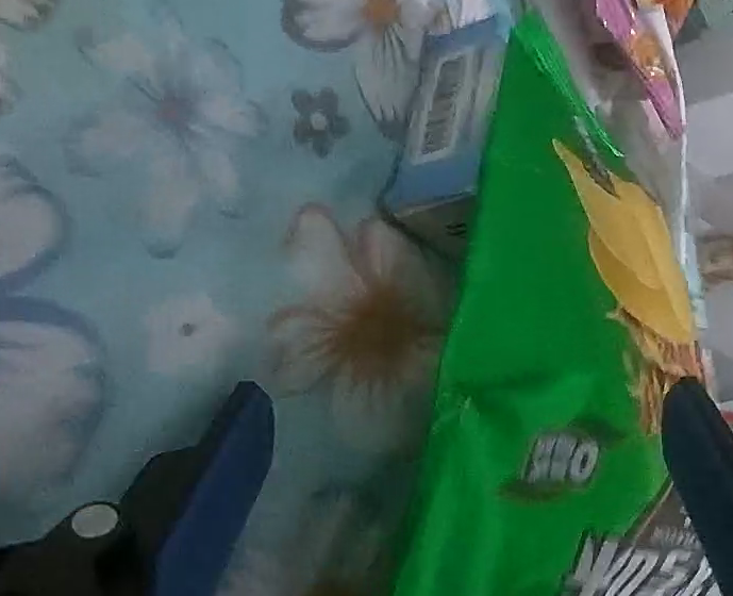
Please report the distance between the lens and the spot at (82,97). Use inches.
Approximately 4.3 in
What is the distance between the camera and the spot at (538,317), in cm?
Approximately 14.6 cm
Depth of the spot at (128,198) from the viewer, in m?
Approximately 0.115 m
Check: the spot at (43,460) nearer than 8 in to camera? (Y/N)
Y
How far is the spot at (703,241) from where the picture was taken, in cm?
Approximately 175.4 cm
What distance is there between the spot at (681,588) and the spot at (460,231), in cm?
Approximately 11.5 cm
